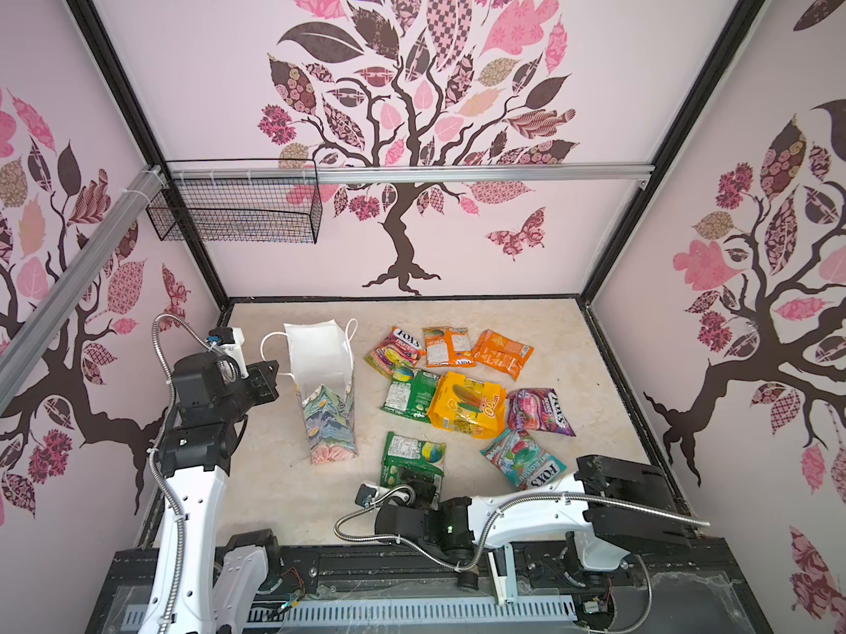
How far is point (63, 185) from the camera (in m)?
0.66
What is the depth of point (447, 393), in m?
0.95
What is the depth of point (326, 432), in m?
0.82
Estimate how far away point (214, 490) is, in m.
0.47
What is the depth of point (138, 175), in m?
0.85
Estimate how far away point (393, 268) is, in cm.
120.1
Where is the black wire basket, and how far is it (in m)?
(270, 207), 0.810 m
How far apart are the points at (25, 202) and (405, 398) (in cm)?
79.5
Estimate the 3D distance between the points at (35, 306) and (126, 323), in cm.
21.6
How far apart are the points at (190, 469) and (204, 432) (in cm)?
4.8
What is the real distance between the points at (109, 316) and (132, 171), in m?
0.33
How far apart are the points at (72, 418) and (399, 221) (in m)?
0.85
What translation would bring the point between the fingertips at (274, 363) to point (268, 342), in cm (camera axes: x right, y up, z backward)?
-0.1, 4.3, 3.7
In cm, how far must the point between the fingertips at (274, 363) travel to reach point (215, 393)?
19.8
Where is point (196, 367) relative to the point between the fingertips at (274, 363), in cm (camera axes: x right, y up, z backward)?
-4.2, 1.1, 21.5
